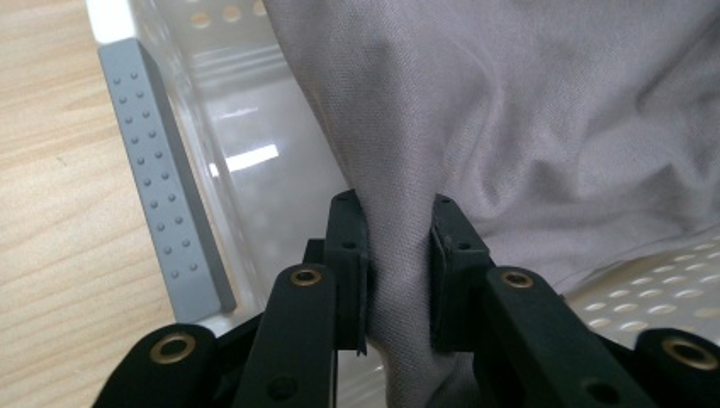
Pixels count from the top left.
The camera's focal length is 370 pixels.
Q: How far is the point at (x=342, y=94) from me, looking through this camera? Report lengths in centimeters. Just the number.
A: 8.4
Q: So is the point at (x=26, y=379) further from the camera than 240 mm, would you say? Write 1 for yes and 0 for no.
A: 0
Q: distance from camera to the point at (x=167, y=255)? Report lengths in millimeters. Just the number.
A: 86
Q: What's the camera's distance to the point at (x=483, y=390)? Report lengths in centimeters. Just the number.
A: 7.1
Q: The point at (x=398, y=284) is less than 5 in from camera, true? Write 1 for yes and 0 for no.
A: 1
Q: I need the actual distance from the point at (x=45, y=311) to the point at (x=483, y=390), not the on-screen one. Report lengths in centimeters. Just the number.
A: 17.2
